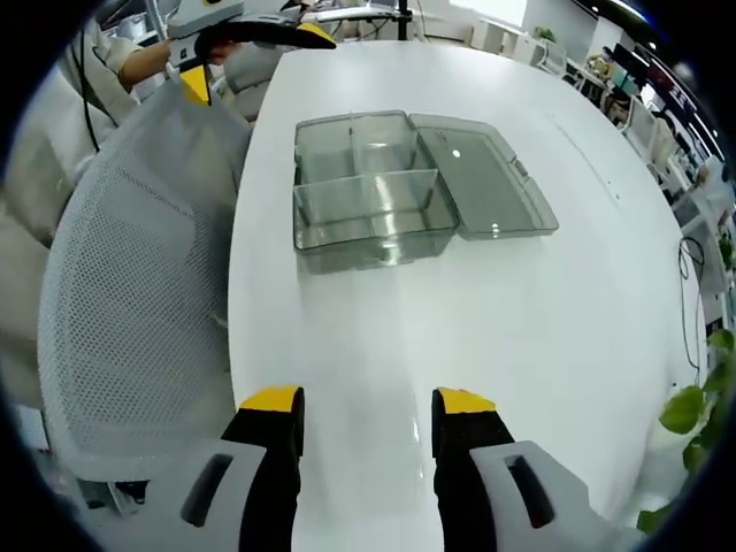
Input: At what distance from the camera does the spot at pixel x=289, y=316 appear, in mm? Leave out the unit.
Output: 185
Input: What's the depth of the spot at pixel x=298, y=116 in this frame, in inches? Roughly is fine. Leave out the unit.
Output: 11
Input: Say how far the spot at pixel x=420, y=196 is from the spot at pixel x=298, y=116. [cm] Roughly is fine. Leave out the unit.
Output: 24
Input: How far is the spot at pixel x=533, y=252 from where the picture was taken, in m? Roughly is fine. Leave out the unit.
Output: 0.20
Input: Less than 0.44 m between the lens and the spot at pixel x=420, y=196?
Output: yes
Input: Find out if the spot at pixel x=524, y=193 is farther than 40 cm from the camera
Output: no
